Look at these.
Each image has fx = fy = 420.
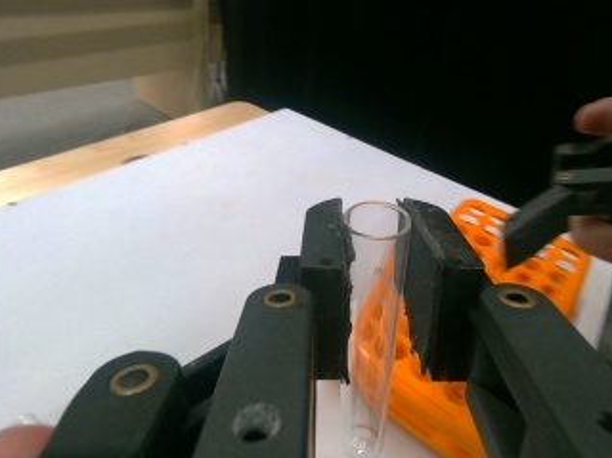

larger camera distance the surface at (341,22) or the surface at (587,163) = the surface at (341,22)
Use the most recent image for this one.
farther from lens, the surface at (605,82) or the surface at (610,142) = the surface at (605,82)
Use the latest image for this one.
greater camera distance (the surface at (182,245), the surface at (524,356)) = the surface at (182,245)
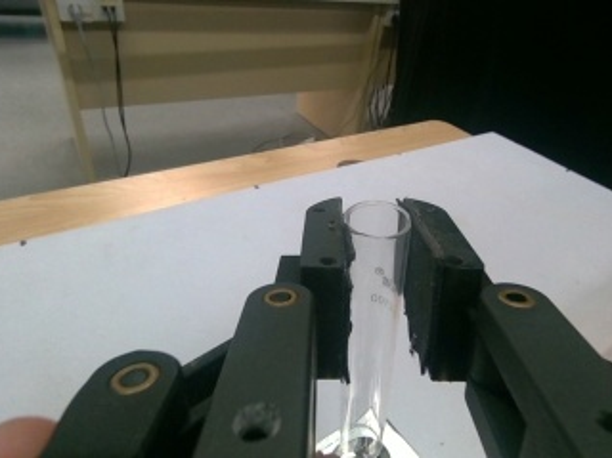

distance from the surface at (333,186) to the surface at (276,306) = 14.7 in
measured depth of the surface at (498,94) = 50.9 in
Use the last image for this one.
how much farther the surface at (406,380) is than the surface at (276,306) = 7.2 in
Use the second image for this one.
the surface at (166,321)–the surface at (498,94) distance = 52.5 in
